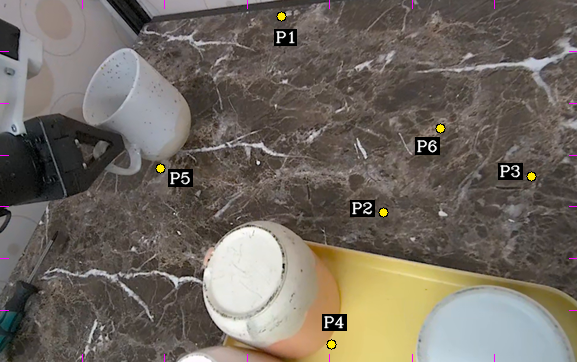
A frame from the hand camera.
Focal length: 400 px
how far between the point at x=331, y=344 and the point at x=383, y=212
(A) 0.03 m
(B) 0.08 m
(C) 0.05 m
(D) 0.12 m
D

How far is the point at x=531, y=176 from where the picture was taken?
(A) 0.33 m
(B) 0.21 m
A

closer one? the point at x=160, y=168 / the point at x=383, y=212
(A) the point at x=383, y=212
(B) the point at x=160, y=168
A

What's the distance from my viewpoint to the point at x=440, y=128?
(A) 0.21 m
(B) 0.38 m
B

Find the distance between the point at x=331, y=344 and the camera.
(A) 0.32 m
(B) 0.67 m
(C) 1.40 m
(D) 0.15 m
A

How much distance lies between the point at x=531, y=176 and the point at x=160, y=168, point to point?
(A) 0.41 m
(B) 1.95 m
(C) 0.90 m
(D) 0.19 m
A

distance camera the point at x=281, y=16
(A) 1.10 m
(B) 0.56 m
B

